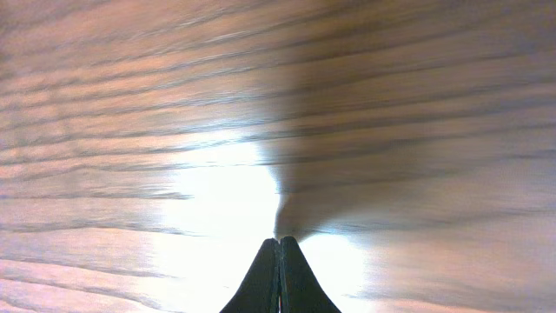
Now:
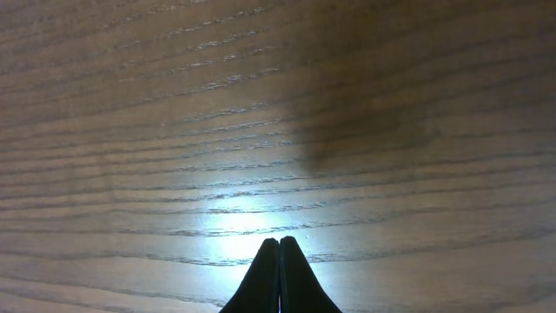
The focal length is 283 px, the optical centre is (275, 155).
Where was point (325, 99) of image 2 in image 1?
out of view
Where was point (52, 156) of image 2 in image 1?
out of view
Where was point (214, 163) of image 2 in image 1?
[211, 94]
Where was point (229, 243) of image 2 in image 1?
[236, 208]
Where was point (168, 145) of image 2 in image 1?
[144, 69]
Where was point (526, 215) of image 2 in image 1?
out of view
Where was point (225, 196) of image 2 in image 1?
[229, 141]
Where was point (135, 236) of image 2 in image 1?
[111, 200]
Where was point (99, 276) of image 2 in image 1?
[73, 251]
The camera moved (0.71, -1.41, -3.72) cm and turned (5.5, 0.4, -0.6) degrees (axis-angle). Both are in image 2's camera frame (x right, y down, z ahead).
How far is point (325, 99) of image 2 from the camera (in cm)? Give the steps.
Match in image 1: out of view, so can't triangulate
Depth by eye ≈ 10.7 cm
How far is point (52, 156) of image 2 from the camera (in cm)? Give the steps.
Match in image 1: out of view, so can't triangulate
Depth by eye ≈ 13.9 cm
